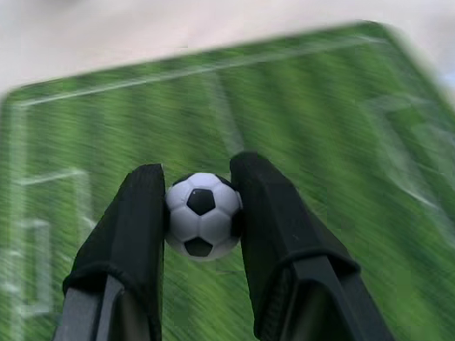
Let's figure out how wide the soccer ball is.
1.6cm.

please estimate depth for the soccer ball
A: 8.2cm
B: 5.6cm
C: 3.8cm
A

